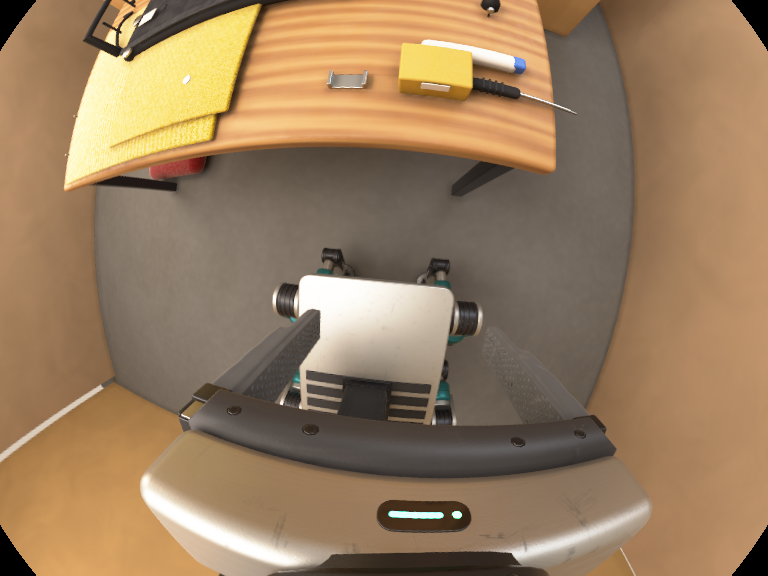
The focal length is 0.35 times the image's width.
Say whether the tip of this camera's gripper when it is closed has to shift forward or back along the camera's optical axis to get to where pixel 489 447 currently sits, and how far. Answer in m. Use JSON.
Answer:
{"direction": "back", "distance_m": 0.143}

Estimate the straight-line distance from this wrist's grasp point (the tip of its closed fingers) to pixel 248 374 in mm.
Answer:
126

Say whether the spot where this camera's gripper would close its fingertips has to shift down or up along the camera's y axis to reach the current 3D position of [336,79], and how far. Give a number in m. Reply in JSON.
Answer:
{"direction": "up", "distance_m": 0.442}

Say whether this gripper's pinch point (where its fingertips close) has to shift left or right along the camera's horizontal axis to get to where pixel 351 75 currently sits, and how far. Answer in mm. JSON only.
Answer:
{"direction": "left", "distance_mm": 78}

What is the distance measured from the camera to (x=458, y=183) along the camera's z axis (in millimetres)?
987

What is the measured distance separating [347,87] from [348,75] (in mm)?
30

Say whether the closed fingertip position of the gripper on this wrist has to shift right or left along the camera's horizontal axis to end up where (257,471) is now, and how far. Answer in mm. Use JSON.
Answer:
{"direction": "left", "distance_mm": 43}

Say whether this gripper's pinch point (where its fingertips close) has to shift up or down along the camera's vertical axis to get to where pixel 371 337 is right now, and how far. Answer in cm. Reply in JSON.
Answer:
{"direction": "down", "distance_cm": 7.9}

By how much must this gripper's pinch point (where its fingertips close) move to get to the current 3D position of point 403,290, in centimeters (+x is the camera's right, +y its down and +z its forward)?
(2.8, -2.9, 38.7)

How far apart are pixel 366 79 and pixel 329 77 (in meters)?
0.072

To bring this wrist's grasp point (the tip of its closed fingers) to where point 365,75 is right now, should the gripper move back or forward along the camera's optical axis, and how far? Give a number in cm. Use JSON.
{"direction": "forward", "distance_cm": 19.5}

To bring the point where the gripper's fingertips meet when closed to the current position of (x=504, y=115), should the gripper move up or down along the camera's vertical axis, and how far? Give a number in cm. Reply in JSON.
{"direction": "up", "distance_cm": 37.1}

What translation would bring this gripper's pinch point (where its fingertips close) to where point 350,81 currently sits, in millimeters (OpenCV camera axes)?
(-79, -434, 213)

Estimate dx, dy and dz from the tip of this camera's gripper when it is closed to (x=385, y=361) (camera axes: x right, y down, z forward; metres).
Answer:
(-0.011, 0.139, 0.425)

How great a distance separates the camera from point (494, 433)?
0.220 feet

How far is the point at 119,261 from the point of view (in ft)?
4.284

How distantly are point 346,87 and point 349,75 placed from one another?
0.097ft

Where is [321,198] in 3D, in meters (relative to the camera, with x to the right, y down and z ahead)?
(-0.284, -0.407, 1.171)

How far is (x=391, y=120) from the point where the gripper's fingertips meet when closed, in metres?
0.416

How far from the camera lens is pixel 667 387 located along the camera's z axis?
2.356ft
